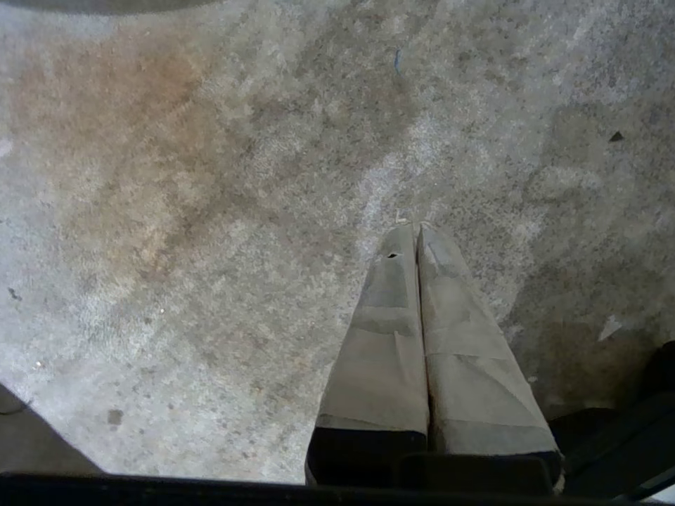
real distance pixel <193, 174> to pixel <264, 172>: 3.3 inches
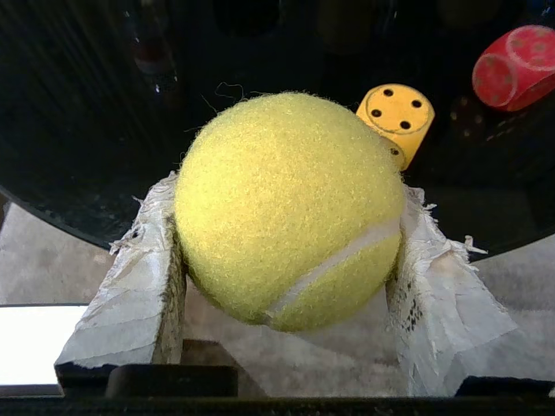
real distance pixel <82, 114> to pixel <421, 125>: 11.7 inches
